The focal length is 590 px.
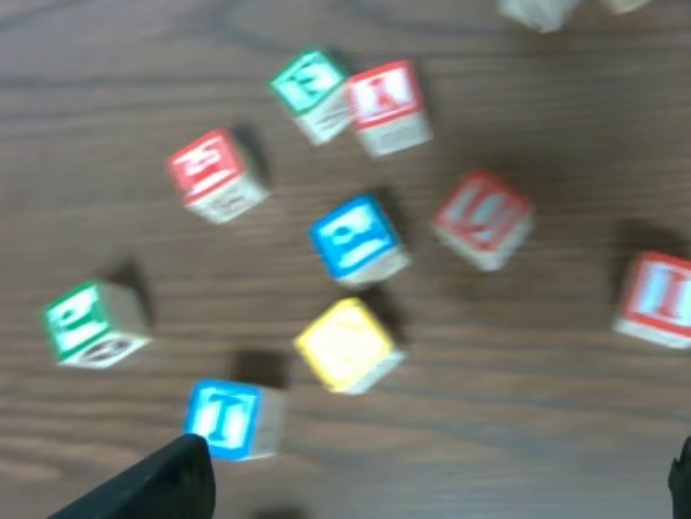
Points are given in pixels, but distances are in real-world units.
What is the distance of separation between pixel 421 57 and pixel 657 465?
0.229 m

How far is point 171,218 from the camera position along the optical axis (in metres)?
0.332

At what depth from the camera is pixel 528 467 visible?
0.245 metres

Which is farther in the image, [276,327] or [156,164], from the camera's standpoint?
[156,164]

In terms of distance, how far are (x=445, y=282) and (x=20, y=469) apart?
0.233 metres

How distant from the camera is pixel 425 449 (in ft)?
0.854

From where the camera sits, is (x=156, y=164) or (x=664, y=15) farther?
(x=156, y=164)

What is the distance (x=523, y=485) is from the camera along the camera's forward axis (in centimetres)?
24.3

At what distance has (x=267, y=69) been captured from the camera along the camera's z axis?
33.9 centimetres

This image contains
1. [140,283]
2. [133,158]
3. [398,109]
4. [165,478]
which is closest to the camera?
[165,478]

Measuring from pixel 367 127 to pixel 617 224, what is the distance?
125mm

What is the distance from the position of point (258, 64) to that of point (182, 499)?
0.946 ft

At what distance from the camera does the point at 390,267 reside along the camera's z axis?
27.6 cm

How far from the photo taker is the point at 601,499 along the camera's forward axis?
0.762 ft

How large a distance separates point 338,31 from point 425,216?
0.399 ft

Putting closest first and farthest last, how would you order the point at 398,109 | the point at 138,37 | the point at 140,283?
the point at 398,109
the point at 140,283
the point at 138,37

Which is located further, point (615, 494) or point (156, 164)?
point (156, 164)

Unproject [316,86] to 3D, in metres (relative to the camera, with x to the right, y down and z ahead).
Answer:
(-0.013, -0.084, 0.290)

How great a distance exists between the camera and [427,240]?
285 mm

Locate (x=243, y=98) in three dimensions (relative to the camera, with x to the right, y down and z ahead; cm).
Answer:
(-5.4, -8.9, 33.8)

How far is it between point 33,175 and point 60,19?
10.4 centimetres

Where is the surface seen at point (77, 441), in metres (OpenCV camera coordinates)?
(-0.131, 0.091, 0.315)

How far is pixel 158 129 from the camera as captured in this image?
0.350 meters
